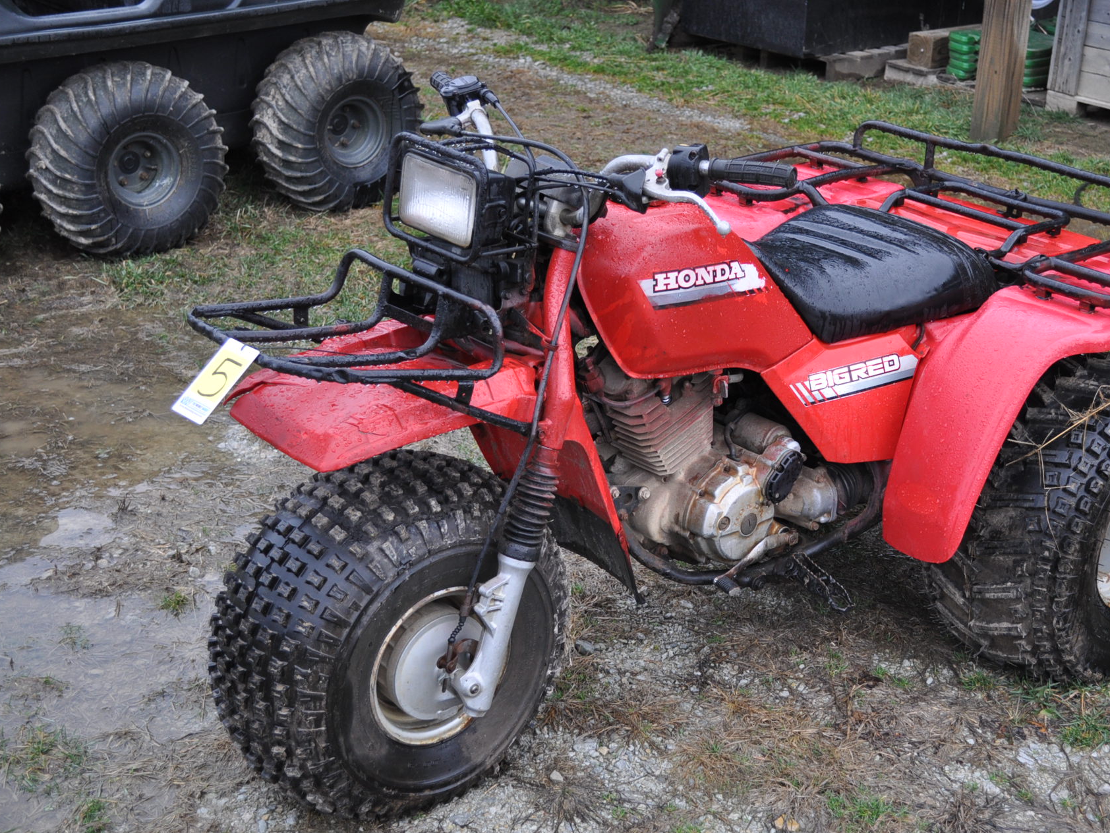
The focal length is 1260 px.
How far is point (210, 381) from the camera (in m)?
2.271
